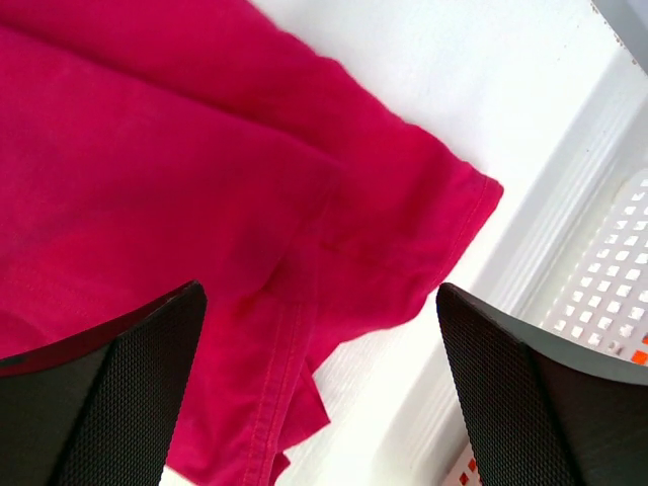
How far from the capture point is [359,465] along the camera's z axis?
0.246 meters

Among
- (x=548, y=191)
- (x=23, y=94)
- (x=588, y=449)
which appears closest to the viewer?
(x=588, y=449)

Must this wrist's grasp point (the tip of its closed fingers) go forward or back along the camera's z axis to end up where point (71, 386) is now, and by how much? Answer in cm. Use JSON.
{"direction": "back", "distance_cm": 7.7}

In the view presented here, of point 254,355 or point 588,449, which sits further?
point 254,355

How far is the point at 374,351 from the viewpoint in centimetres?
23.1

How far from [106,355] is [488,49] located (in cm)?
22.8

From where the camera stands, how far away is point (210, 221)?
6.75 inches

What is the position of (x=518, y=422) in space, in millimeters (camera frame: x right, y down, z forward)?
(43, 40, 88)

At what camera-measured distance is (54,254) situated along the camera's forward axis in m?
0.159

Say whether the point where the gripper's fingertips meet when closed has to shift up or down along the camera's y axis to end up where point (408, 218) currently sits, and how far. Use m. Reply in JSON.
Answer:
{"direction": "up", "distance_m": 0.030}

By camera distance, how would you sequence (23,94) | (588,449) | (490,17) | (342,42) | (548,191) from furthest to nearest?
(548,191)
(490,17)
(342,42)
(23,94)
(588,449)

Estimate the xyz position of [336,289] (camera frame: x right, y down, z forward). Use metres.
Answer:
(0.005, 0.022, 0.191)

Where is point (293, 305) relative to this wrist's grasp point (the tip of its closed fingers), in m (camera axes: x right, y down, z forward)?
(-0.011, 0.010, 0.025)

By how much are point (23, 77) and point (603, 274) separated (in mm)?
309

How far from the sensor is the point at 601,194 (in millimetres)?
263

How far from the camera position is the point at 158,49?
0.520 feet

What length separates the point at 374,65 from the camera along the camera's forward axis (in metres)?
0.195

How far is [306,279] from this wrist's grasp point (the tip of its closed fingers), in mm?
26

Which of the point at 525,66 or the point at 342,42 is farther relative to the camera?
the point at 525,66

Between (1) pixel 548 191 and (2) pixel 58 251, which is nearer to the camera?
(2) pixel 58 251

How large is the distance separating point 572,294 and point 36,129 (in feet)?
0.981

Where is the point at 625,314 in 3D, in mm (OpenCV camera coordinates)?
(161, 39, 211)

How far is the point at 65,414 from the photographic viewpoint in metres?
0.071

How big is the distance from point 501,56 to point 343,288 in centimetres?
15.6

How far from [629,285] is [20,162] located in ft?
0.986

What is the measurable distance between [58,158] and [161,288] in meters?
0.066

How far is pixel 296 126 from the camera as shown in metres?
0.180
